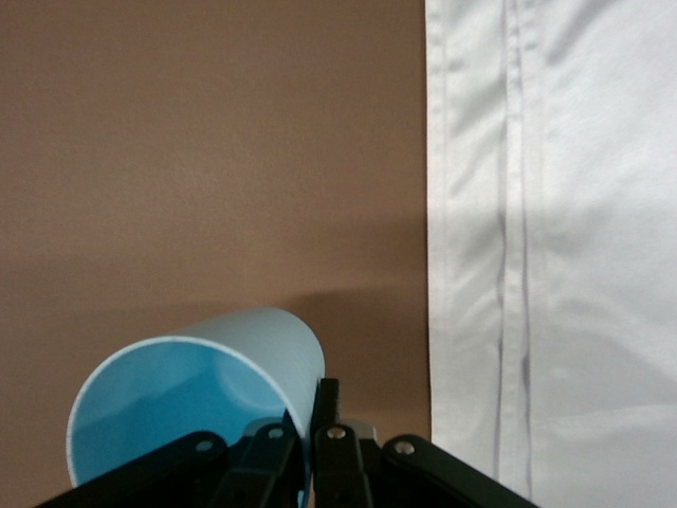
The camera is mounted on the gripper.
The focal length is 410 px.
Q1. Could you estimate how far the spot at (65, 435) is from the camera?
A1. 0.261 metres.

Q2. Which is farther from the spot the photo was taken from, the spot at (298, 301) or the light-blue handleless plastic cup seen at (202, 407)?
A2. The spot at (298, 301).

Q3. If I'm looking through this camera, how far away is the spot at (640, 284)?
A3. 0.241 metres.

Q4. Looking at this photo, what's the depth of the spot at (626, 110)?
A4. 0.230 metres.

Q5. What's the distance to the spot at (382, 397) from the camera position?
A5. 0.254 metres.

